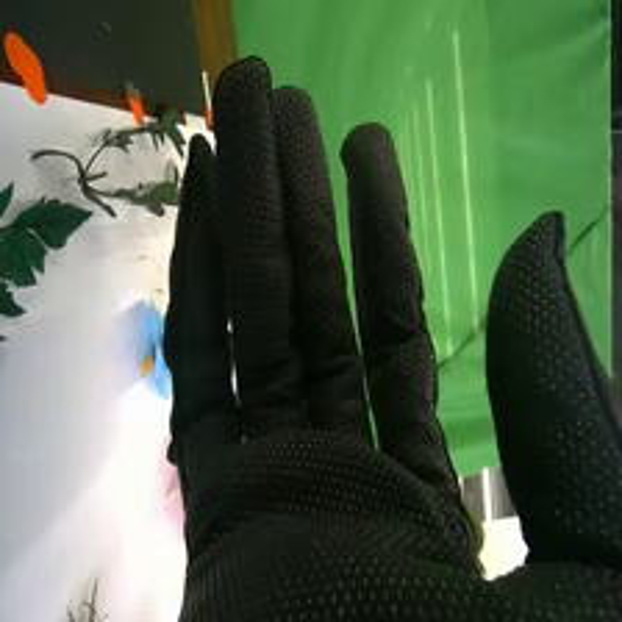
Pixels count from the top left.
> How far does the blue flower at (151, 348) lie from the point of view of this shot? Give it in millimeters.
247 millimeters
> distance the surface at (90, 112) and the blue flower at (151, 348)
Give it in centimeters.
10.3 centimeters
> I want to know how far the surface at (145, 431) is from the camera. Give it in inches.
9.3 inches
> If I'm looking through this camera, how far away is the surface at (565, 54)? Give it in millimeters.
1121 millimeters
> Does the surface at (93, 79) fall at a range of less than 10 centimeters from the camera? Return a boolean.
False
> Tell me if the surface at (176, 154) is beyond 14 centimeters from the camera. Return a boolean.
True
